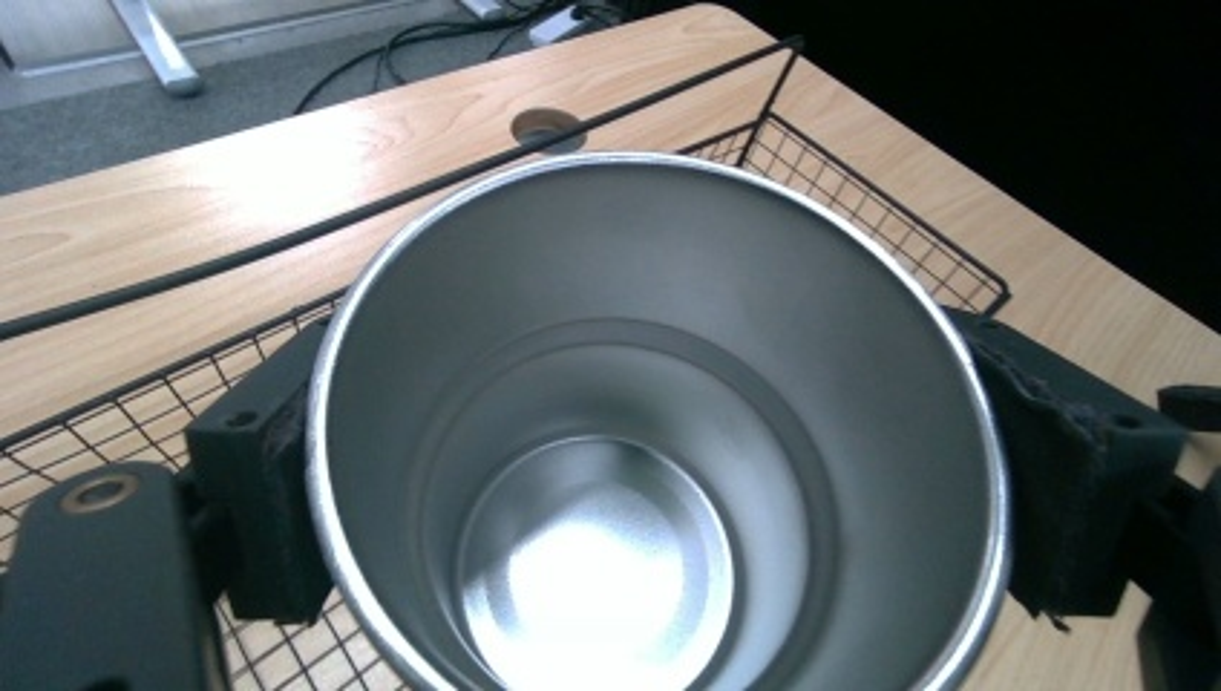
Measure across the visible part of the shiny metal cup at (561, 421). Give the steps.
Actual size: about 7.7 cm
Edge pixels: (312, 421), (989, 421)
Size in pixels = 989 - 312 = 677 px
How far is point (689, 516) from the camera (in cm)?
11.2
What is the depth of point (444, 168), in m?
0.368
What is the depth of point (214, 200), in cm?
32.6
